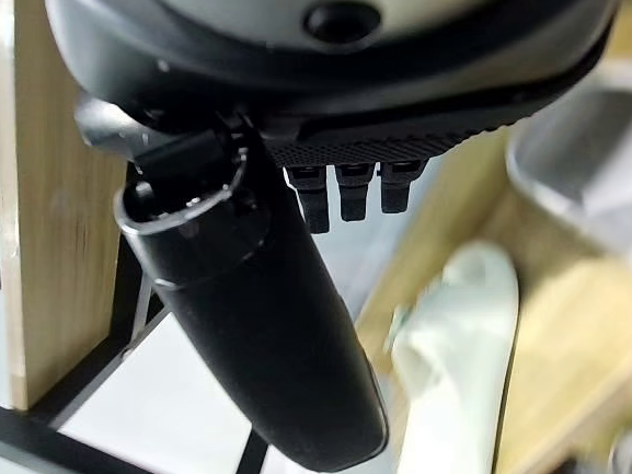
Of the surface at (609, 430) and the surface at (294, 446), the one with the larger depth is the surface at (609, 430).
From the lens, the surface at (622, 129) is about 19.6 centimeters away.
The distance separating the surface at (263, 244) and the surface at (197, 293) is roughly 1.6 centimeters.
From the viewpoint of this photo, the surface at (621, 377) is 18.2 centimeters away.
